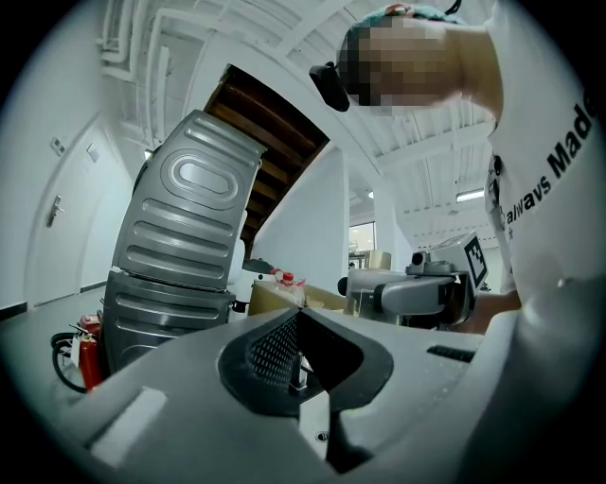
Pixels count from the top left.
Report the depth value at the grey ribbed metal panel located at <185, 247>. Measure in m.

0.44

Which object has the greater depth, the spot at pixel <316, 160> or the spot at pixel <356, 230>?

spot at pixel <356, 230>

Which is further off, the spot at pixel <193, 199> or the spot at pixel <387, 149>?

spot at pixel <387, 149>

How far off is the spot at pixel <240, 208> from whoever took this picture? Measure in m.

0.61

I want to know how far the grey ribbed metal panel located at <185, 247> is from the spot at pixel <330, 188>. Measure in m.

1.27

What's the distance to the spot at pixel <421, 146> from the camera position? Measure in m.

1.17

